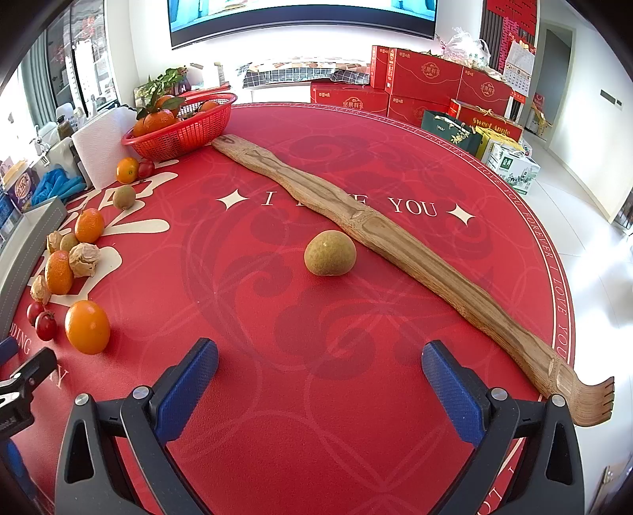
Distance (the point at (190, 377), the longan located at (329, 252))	0.086 metres
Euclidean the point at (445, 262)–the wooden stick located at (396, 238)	0.035 metres
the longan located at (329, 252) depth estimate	0.123 metres
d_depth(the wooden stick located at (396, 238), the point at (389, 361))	0.037 metres
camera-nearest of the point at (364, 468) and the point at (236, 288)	the point at (364, 468)
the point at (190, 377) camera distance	0.079 metres
